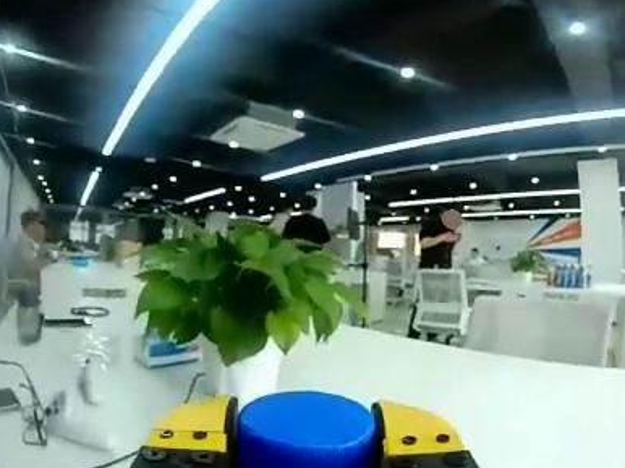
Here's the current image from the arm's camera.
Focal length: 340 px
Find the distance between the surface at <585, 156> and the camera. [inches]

137.4 in

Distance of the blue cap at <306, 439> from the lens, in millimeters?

73 mm

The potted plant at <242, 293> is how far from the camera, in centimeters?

47.2 cm

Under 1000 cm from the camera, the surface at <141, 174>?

Yes

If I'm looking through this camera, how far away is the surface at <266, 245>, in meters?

0.500 m

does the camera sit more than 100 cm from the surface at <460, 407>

No

